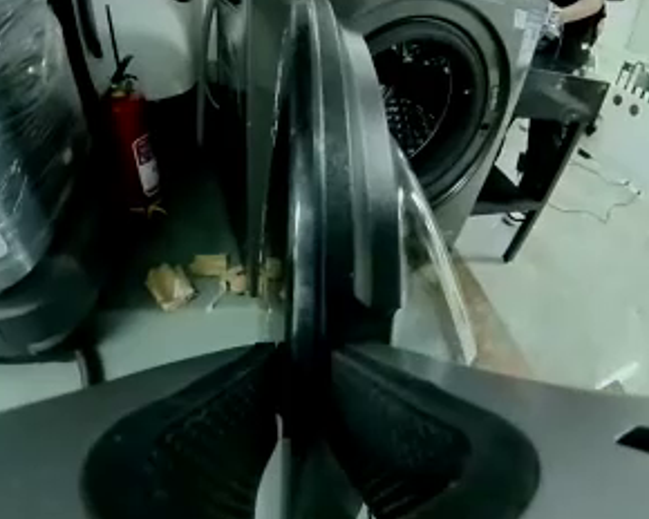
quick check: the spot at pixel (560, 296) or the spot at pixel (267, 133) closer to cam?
spot at pixel (267, 133)
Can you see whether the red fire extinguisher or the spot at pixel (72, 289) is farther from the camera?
red fire extinguisher
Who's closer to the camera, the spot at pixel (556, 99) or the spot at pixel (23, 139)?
spot at pixel (23, 139)
